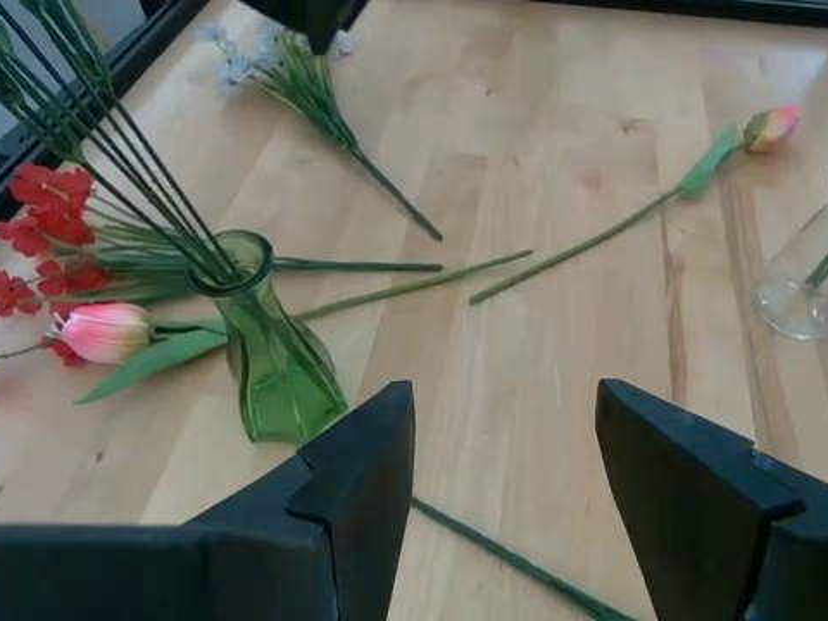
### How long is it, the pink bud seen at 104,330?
Looks like 51 mm.

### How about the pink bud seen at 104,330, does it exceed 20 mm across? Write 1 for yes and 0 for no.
1

